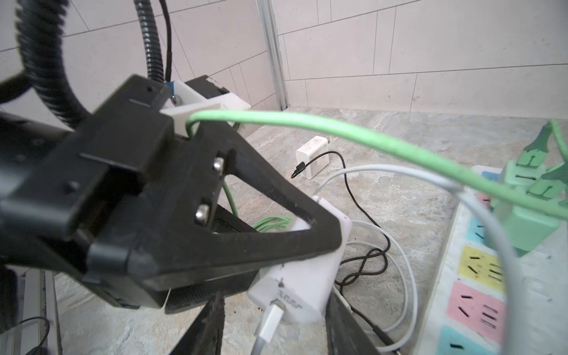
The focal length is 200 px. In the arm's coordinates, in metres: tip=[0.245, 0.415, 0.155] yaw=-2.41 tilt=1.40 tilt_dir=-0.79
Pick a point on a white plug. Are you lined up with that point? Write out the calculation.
White plug: pixel (296, 282)
Going straight down, the gripper lands at: (271, 305)
Offset right in the image: about 0.015 m
Offset up in the image: about 0.000 m
Image right, in the arm's axes = (cos(yaw), sin(yaw)) = (cos(-2.41), sin(-2.41)) = (-0.744, -0.668)
Image up, in the arm's axes = (-sin(yaw), cos(yaw)) = (0.668, -0.744)
Move = offset right * image right + offset up * image up = 0.015 * (-0.744, -0.668) + 0.000 * (0.668, -0.744) = (-0.011, -0.010) m
Target = tip + move = (0.245, 0.415) + (-0.011, -0.010) = (0.234, 0.405) m
Length of the move = sqrt((-0.011)^2 + (-0.010)^2) = 0.015 m
Lined up (within 0.02 m)? 0.015 < 0.02, so yes
